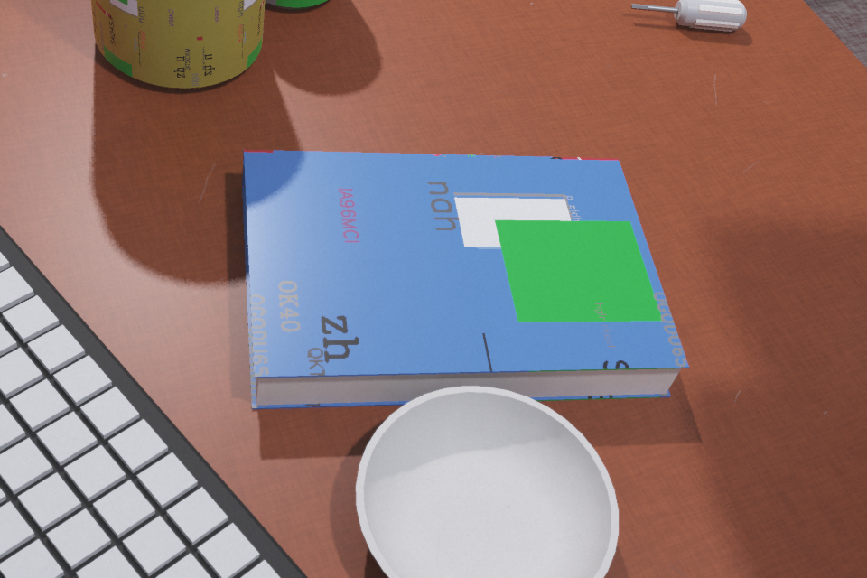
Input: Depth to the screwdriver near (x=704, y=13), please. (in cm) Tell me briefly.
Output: Roughly 66.5 cm from the viewpoint.
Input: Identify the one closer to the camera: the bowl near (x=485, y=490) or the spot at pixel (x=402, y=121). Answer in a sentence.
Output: The bowl near (x=485, y=490) is closer to the camera.
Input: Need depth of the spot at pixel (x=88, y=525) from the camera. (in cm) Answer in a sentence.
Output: I'd say 39.0 cm.
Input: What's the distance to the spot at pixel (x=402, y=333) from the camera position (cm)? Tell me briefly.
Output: Roughly 45.9 cm from the viewpoint.
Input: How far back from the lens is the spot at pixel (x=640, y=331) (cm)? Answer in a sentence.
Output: The camera is 48.2 cm from the spot at pixel (x=640, y=331).
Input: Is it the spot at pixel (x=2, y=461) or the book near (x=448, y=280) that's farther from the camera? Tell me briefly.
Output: The book near (x=448, y=280), I'd say.
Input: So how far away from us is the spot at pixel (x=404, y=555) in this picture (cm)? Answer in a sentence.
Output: The depth is 41.4 cm.
